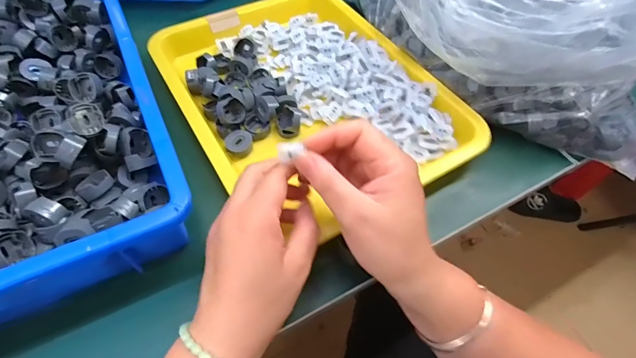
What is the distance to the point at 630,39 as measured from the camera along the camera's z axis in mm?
340

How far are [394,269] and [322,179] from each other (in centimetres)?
7.7

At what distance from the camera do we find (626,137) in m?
0.369

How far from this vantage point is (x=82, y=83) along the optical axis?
1.054 feet

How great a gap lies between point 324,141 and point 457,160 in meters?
0.174

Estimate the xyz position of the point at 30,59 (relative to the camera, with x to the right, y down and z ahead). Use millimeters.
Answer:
(-309, -128, 350)

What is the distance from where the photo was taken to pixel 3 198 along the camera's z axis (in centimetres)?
27.0

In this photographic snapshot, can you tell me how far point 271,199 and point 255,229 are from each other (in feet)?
0.078

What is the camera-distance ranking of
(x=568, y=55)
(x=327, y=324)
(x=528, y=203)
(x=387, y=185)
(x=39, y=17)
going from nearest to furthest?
(x=387, y=185) → (x=568, y=55) → (x=39, y=17) → (x=327, y=324) → (x=528, y=203)

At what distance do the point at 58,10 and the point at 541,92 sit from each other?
0.526 m

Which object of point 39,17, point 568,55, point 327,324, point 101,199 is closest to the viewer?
point 101,199

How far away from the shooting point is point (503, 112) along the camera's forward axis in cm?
39.3

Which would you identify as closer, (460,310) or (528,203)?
(460,310)

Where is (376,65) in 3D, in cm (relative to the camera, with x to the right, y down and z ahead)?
(6.6, -13.0, 39.9)

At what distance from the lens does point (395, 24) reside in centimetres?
43.0

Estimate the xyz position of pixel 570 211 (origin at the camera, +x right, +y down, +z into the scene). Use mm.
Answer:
(833, 108, 1211)

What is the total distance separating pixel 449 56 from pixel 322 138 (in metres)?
0.198

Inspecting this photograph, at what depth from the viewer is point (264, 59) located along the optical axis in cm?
42.4

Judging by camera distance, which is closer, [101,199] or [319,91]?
[101,199]

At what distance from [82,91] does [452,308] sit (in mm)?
375

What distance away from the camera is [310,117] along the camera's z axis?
0.383m

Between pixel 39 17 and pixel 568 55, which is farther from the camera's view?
pixel 39 17

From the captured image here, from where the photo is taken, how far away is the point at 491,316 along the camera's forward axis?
26.4cm
